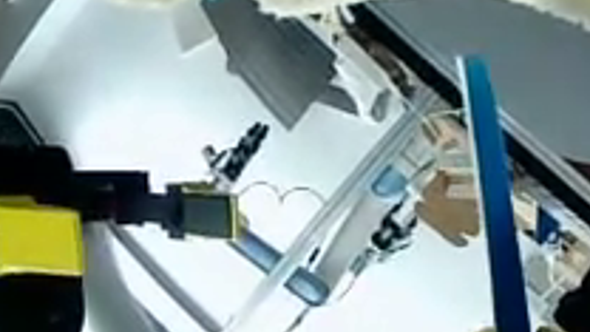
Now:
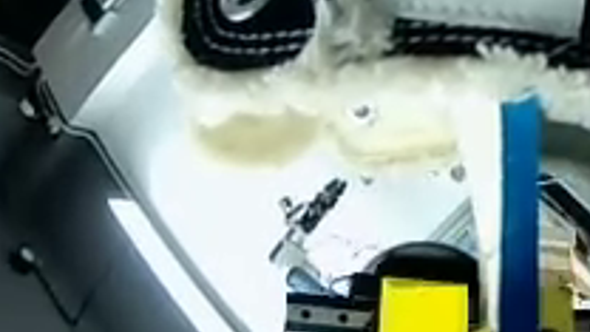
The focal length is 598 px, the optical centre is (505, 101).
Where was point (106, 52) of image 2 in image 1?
[22, 19]
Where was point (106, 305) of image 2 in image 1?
hidden
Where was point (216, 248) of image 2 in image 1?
hidden
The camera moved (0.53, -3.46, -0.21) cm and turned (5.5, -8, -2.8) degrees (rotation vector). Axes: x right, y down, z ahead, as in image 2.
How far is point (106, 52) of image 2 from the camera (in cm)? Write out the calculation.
Same point in image 1: (22, 19)
Lens distortion: too large to triangulate
Depth ≈ 293.3 cm
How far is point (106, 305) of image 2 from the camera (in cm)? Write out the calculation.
Same point in image 1: hidden, so can't triangulate
Depth ≈ 251.9 cm
